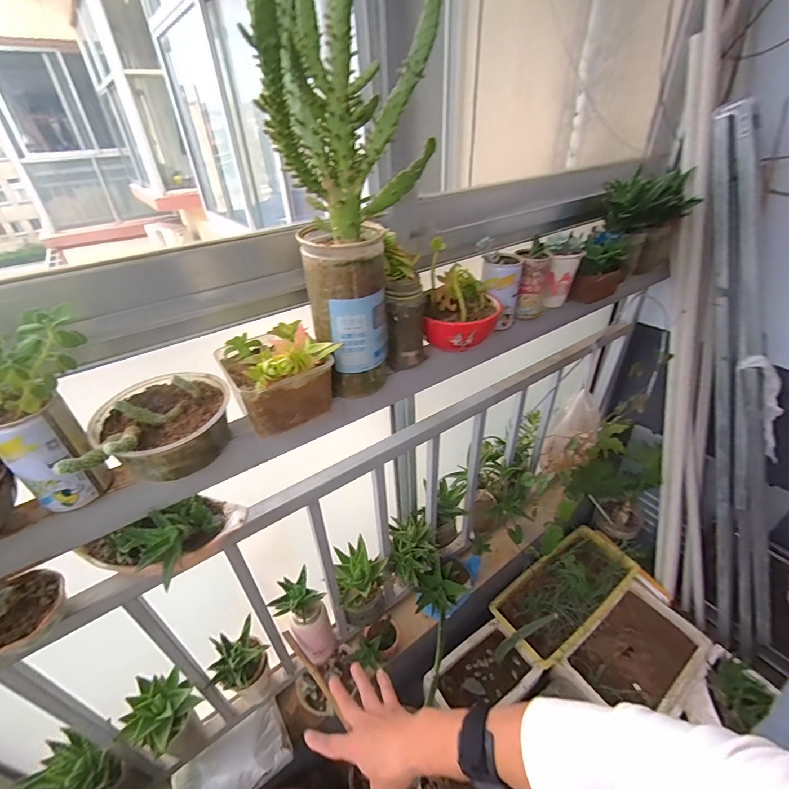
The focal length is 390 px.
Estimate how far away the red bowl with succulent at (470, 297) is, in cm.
62.0
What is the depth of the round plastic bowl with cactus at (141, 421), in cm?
44.8
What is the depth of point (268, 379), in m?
0.441
